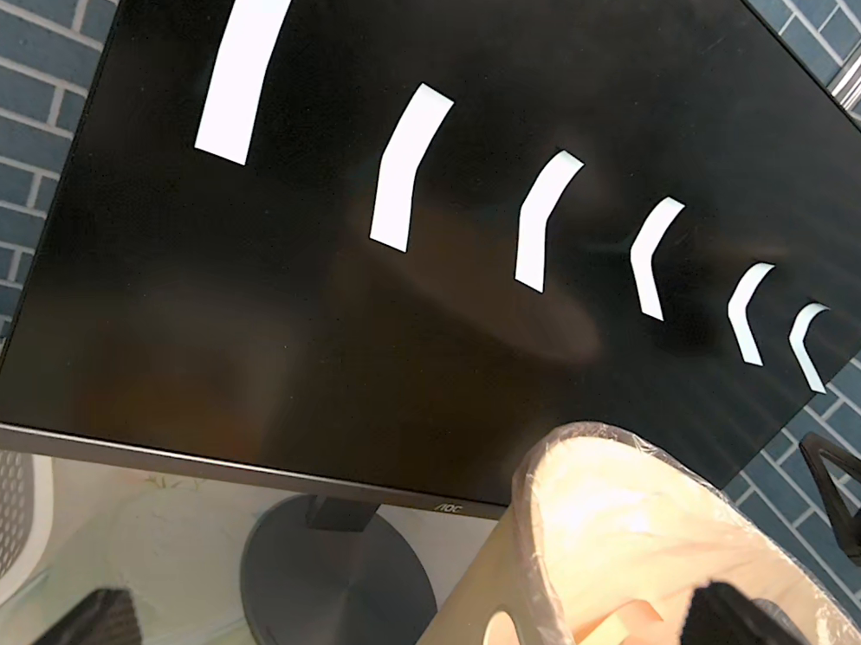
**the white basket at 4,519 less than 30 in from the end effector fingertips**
yes

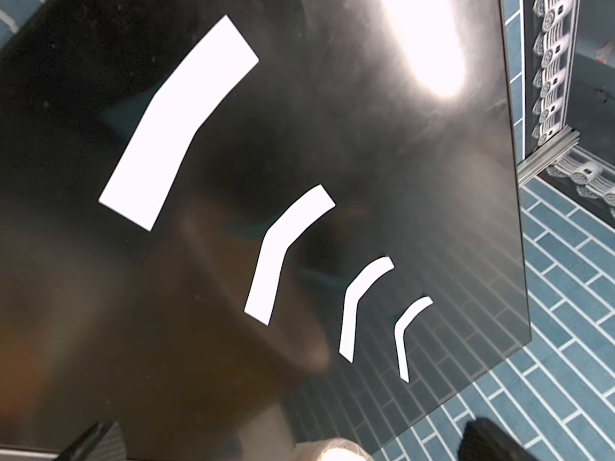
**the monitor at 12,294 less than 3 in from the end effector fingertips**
no

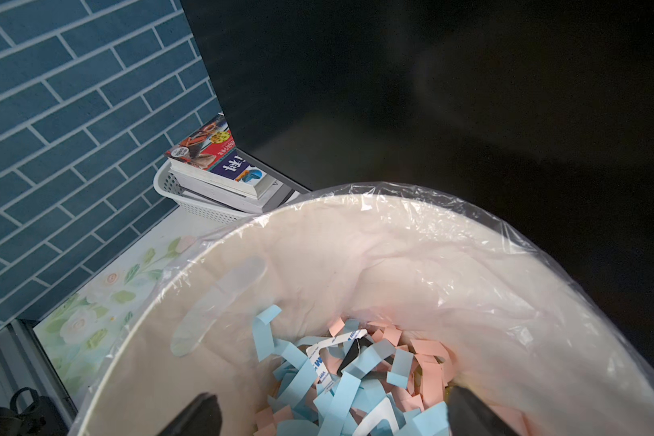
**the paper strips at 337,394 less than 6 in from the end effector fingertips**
no

